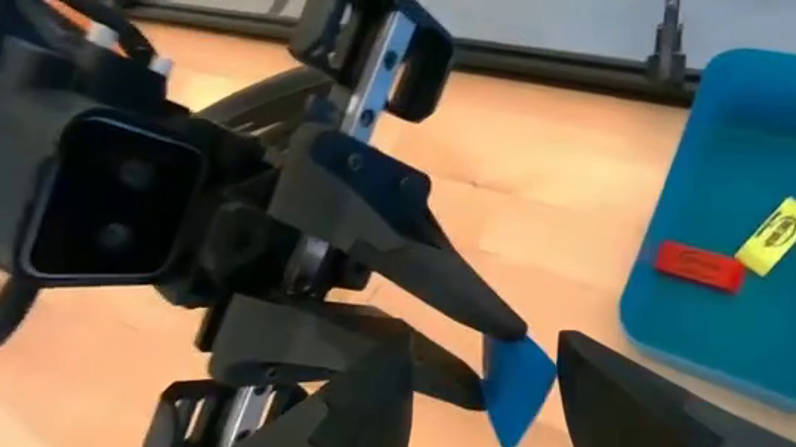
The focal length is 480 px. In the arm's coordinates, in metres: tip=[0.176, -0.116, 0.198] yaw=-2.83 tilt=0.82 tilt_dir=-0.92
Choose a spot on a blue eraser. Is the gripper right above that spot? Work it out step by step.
Blue eraser: at (517, 388)
Where the gripper would land: (507, 356)
Gap right in the picture ~ 0.003 m
Gap up in the picture ~ -0.007 m
Picture right, in the arm's axes = (cos(yaw), sin(yaw)) = (cos(-2.83), sin(-2.83)) = (-0.952, -0.307)
Picture up, in the arm's axes = (-sin(yaw), cos(yaw)) = (0.307, -0.952)
Move = gap right * picture right + gap up * picture up = 0.003 * (-0.952, -0.307) + (-0.007) * (0.307, -0.952) = (-0.005, 0.006) m
New position = tip + move = (0.176, -0.116) + (-0.005, 0.006) = (0.171, -0.110) m
Length of the move = sqrt((-0.005)**2 + 0.006**2) = 0.008 m
Lined up (within 0.02 m)? 0.008 < 0.02, so yes
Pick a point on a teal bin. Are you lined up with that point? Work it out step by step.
Teal bin: at (687, 333)
Where the gripper would land: (507, 356)
Gap right in the picture ~ 0.068 m
Gap up in the picture ~ 0.051 m
Picture right, in the arm's axes = (cos(yaw), sin(yaw)) = (cos(-2.83), sin(-2.83)) = (-0.952, -0.307)
Picture up, in the arm's axes = (-sin(yaw), cos(yaw)) = (0.307, -0.952)
Move = gap right * picture right + gap up * picture up = 0.068 * (-0.952, -0.307) + 0.051 * (0.307, -0.952) = (-0.049, -0.069) m
New position = tip + move = (0.176, -0.116) + (-0.049, -0.069) = (0.127, -0.185) m
Length of the move = sqrt((-0.049)**2 + (-0.069)**2) = 0.085 m
Lined up (within 0.02 m)? 0.085 >= 0.02, so no
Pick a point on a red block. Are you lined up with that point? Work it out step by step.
Red block: at (699, 265)
Where the gripper would land: (507, 356)
Gap right in the picture ~ 0.082 m
Gap up in the picture ~ 0.091 m
Picture right, in the arm's axes = (cos(yaw), sin(yaw)) = (cos(-2.83), sin(-2.83)) = (-0.952, -0.307)
Picture up, in the arm's axes = (-sin(yaw), cos(yaw)) = (0.307, -0.952)
Move = gap right * picture right + gap up * picture up = 0.082 * (-0.952, -0.307) + 0.091 * (0.307, -0.952) = (-0.050, -0.112) m
New position = tip + move = (0.176, -0.116) + (-0.050, -0.112) = (0.126, -0.228) m
Length of the move = sqrt((-0.050)**2 + (-0.112)**2) = 0.123 m
Lined up (within 0.02 m)? 0.123 >= 0.02, so no
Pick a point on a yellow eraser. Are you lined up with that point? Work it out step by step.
Yellow eraser: at (777, 236)
Where the gripper would land: (507, 356)
Gap right in the picture ~ 0.129 m
Gap up in the picture ~ 0.107 m
Picture right, in the arm's axes = (cos(yaw), sin(yaw)) = (cos(-2.83), sin(-2.83)) = (-0.952, -0.307)
Picture up, in the arm's axes = (-sin(yaw), cos(yaw)) = (0.307, -0.952)
Move = gap right * picture right + gap up * picture up = 0.129 * (-0.952, -0.307) + 0.107 * (0.307, -0.952) = (-0.090, -0.141) m
New position = tip + move = (0.176, -0.116) + (-0.090, -0.141) = (0.086, -0.257) m
Length of the move = sqrt((-0.090)**2 + (-0.141)**2) = 0.167 m
Lined up (within 0.02 m)? 0.167 >= 0.02, so no
